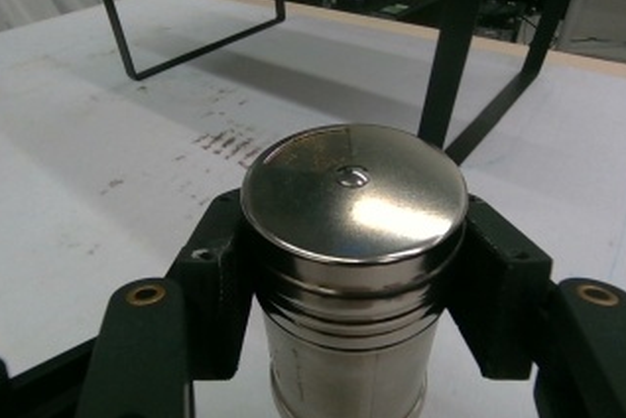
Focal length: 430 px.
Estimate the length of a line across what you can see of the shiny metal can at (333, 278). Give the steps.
True span ≈ 3.1 cm
Edges: (254, 278), (443, 278)
Span in pixels = 443 - 254 = 189 px
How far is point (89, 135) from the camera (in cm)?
32.3
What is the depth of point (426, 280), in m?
0.066
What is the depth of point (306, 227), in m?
0.065
